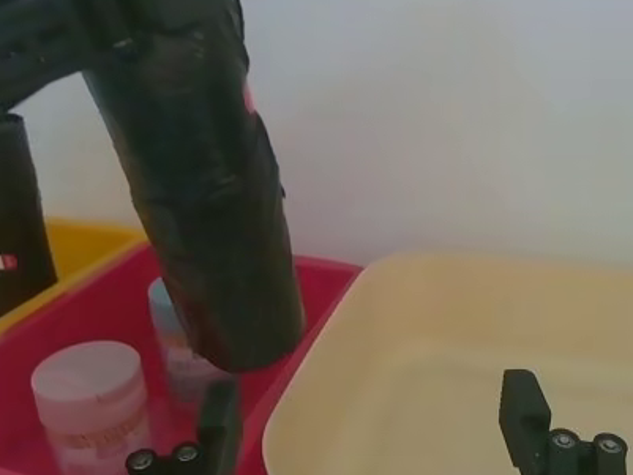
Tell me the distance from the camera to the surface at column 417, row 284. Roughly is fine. The surface at column 417, row 284 has a depth from the camera of 425 millimetres.
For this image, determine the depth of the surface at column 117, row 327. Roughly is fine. Measured from the camera, the surface at column 117, row 327 is 439 millimetres away.
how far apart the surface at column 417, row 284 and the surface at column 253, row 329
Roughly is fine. Going straight from the surface at column 417, row 284 to the surface at column 253, row 329 covers 237 millimetres.
